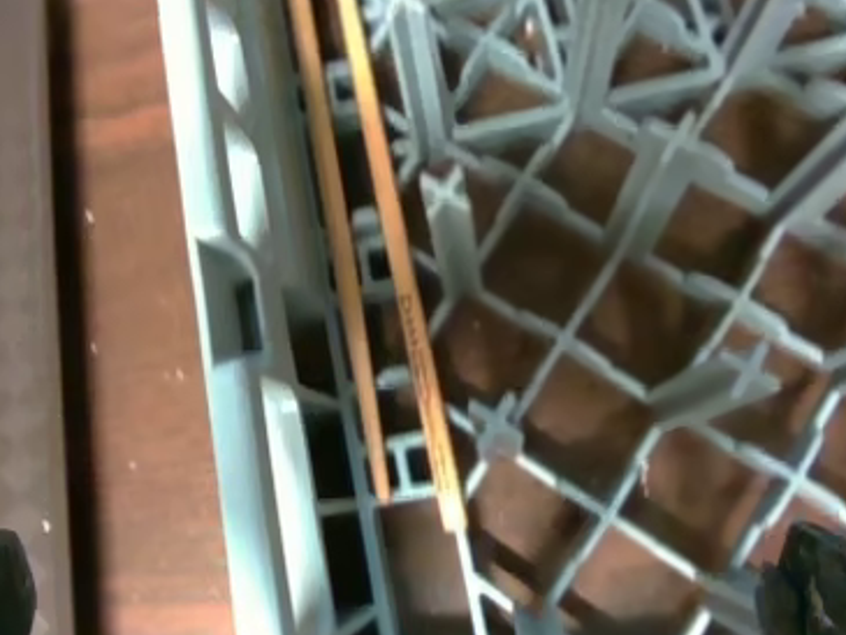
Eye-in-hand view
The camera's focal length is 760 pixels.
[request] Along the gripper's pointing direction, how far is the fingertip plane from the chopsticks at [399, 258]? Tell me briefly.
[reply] 6.2 inches in the pointing direction.
